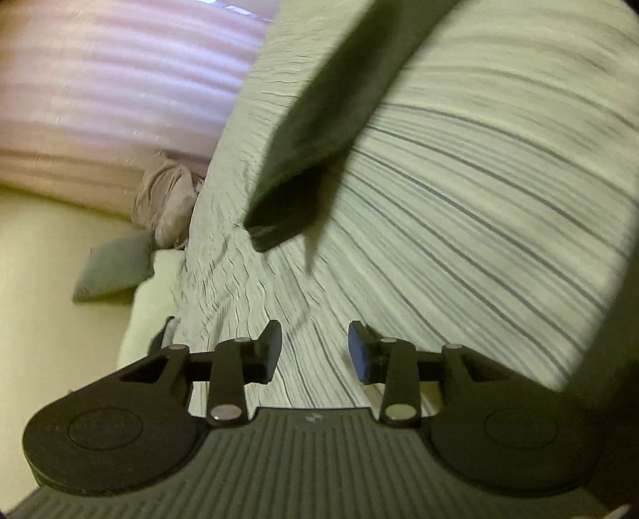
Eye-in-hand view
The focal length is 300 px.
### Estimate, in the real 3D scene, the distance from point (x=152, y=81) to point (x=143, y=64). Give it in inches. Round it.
5 in

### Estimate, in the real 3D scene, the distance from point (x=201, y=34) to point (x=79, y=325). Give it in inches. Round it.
66 in

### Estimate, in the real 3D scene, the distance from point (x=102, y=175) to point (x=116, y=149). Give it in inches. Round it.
8 in

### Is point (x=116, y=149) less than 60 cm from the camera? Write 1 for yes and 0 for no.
0

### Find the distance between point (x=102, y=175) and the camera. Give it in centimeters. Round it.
151 cm

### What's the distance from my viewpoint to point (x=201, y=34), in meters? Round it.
1.29 m

